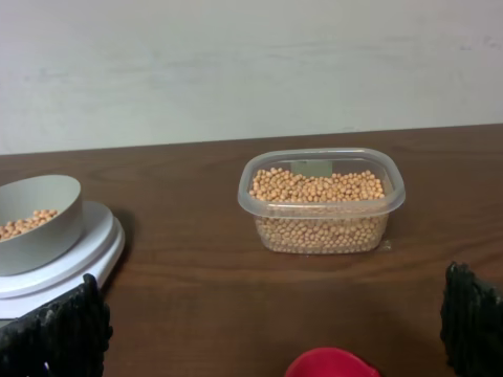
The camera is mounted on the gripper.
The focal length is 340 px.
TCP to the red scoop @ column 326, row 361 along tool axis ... 80mm
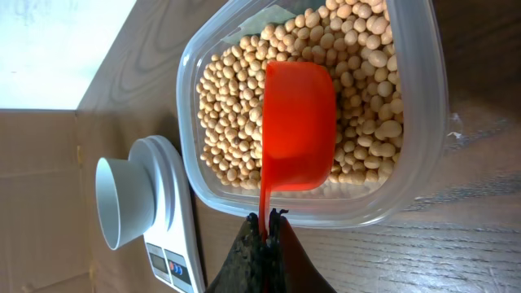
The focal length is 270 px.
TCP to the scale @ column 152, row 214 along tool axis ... 196mm
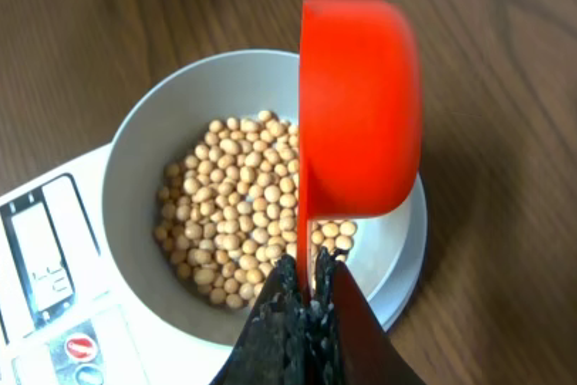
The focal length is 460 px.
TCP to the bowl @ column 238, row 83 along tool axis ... 130mm
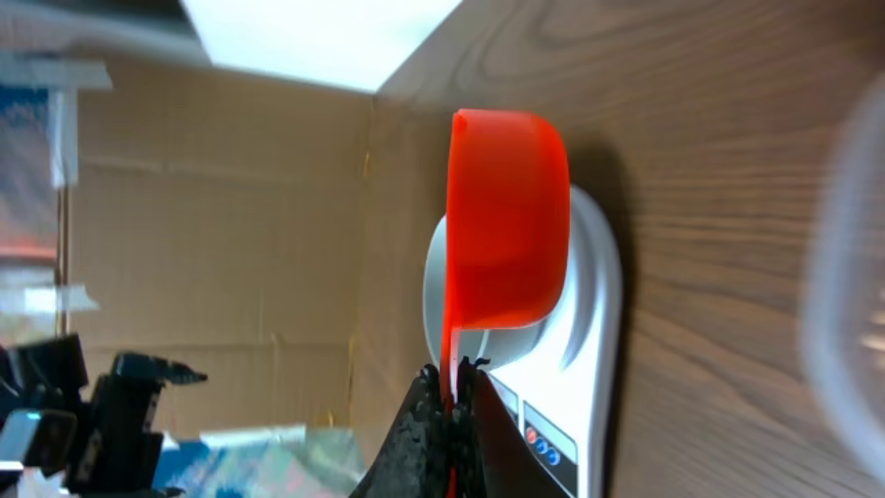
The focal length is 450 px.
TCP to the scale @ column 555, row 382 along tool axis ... 162mm
